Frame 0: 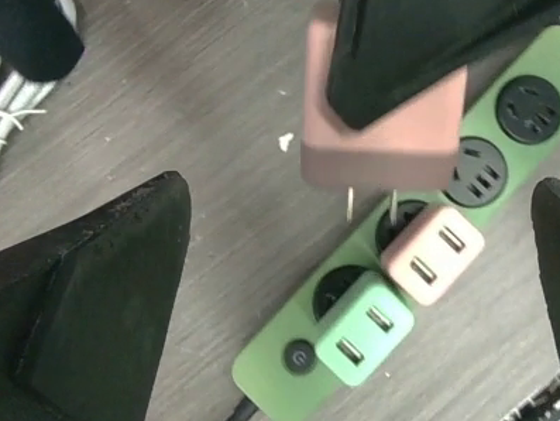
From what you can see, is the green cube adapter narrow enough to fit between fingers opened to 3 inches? Yes.
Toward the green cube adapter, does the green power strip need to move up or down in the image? Up.
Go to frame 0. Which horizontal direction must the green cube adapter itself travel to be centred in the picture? Left.
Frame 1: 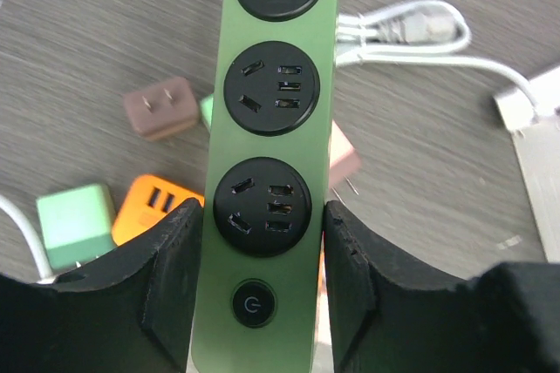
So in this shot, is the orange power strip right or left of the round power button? Left.
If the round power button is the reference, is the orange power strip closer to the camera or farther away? Farther.
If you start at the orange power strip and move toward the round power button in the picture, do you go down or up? Down.
